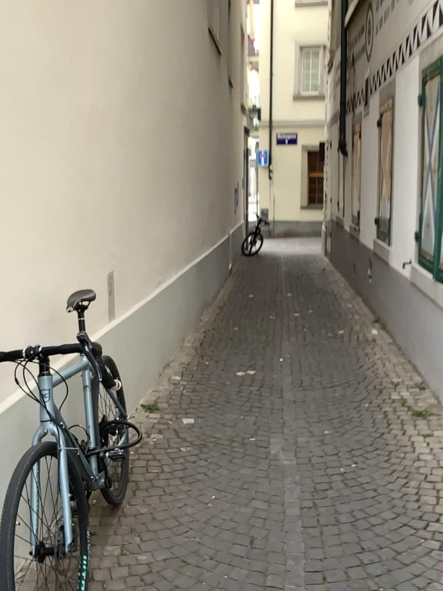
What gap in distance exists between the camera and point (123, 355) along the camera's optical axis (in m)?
4.20

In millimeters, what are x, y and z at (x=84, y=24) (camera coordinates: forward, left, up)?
(3342, 694, 1376)

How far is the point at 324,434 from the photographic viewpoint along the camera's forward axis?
3.99 m

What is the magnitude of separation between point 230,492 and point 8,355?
1.52m

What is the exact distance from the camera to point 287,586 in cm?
245

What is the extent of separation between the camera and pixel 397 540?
273cm

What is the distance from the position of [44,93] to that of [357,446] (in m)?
2.53

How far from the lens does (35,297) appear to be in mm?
2746

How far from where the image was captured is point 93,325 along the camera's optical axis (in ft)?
12.1

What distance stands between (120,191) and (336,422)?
6.59 ft

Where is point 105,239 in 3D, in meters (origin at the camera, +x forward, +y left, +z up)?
(3.71, 0.66, 0.31)

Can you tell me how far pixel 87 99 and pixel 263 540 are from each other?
2.34 m

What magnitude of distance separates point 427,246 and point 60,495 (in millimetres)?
3472

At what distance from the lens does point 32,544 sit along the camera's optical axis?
6.92 feet

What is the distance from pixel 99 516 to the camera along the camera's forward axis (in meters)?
2.90

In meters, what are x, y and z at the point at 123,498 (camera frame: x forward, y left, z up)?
(3.06, 0.46, -0.96)

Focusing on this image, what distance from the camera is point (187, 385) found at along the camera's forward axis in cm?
494
